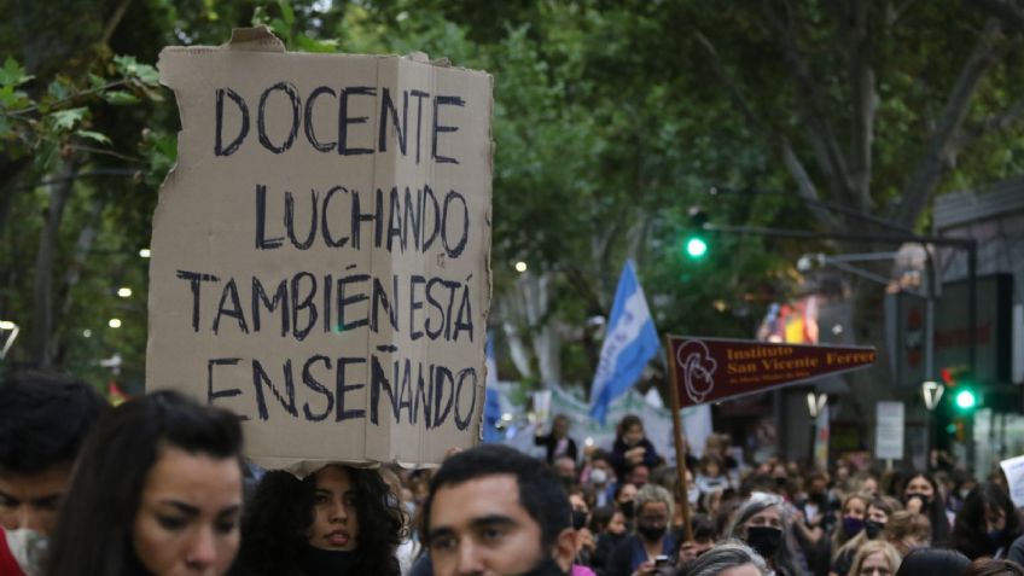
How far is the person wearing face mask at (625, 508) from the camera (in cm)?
1536.7
